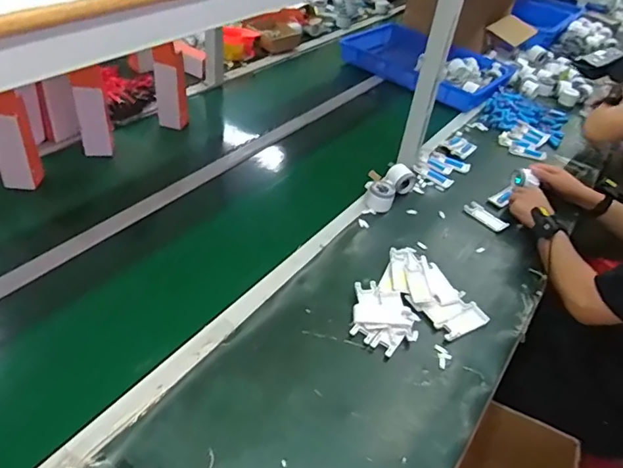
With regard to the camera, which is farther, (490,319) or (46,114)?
(46,114)

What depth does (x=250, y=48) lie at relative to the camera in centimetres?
170.5

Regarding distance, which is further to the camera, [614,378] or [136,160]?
[136,160]

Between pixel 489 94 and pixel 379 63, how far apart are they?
0.405 m

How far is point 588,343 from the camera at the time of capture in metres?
1.049

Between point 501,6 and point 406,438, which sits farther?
point 501,6

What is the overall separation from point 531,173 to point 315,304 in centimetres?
69.2

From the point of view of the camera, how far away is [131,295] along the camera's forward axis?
823 mm

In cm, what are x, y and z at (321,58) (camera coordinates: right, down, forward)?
(3.5, -64.8, 183.2)

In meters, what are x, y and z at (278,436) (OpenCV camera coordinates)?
(-0.047, 0.292, 0.714)

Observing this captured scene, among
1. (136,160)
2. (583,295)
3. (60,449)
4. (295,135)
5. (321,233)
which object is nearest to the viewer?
(60,449)

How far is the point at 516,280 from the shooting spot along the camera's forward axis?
39.58 inches

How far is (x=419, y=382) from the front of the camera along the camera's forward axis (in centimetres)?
81.0

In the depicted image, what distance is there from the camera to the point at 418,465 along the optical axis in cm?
70.1

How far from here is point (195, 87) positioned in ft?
4.935

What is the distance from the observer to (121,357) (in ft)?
2.535

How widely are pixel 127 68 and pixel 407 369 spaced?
1268 millimetres

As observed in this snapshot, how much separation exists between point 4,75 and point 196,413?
516mm

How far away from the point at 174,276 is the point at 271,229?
0.812 feet

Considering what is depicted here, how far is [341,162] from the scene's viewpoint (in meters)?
1.267

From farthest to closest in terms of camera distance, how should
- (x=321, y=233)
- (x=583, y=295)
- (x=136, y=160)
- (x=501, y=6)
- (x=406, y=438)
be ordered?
(x=501, y=6), (x=136, y=160), (x=321, y=233), (x=583, y=295), (x=406, y=438)

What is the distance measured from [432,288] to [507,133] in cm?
77.8

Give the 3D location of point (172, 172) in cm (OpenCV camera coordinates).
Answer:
(-34.4, -15.2, 122.5)
